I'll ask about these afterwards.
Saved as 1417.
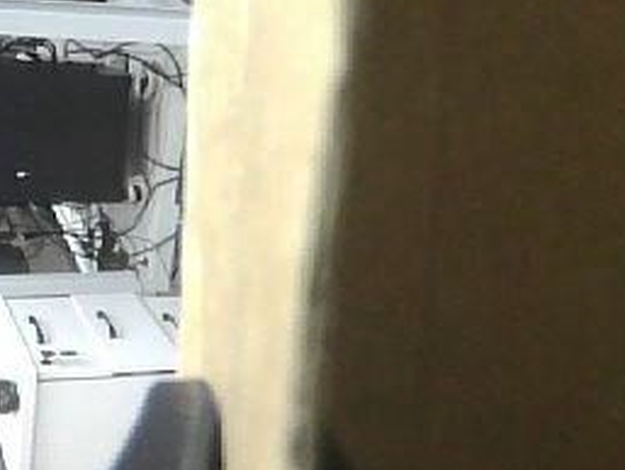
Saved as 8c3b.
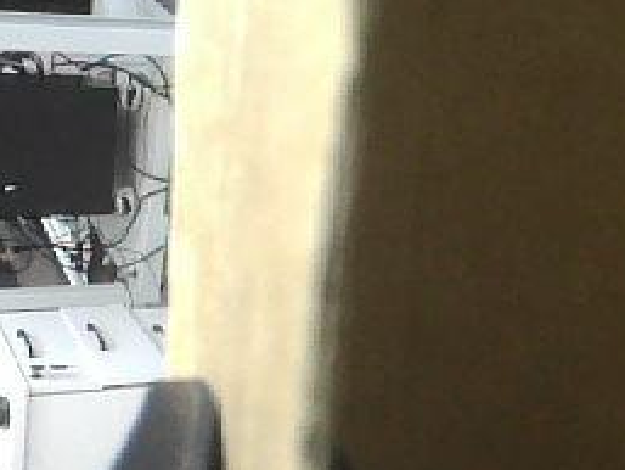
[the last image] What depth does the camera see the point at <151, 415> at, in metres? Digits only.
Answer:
0.11
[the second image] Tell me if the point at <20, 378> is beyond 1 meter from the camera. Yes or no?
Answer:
yes
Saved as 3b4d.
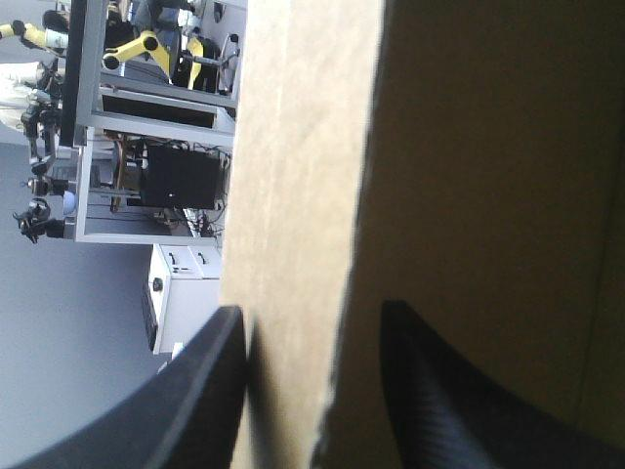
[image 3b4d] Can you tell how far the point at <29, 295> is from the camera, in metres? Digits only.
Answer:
2.66
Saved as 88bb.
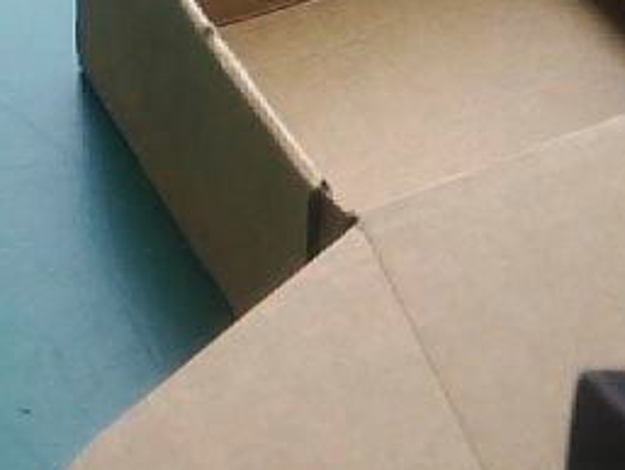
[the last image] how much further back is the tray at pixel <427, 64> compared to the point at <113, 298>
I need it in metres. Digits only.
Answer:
0.10
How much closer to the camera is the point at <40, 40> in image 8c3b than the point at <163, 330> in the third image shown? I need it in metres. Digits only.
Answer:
0.45
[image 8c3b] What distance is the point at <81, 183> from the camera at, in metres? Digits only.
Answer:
2.81
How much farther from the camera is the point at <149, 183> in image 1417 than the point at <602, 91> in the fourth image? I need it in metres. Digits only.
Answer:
2.36
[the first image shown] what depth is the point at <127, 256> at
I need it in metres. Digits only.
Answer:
2.99
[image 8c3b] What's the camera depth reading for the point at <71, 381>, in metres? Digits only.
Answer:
2.41
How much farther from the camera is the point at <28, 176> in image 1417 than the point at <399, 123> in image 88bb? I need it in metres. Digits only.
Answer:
2.27
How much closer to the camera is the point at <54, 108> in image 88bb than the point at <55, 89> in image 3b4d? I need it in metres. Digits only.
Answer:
1.91
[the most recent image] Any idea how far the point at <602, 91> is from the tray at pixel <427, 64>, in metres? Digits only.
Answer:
0.07
